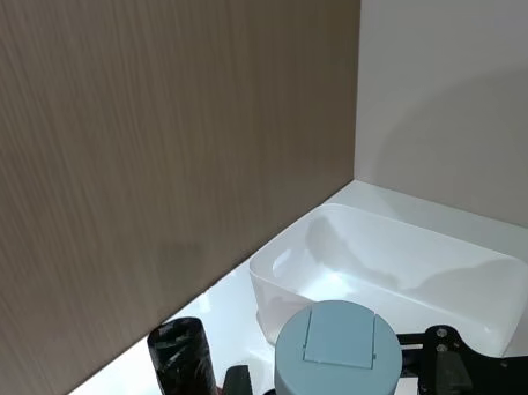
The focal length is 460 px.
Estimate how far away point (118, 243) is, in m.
0.52
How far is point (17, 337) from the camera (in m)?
0.45
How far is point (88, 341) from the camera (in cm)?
52.4
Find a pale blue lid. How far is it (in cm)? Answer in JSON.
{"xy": [337, 351], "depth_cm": 18.0}
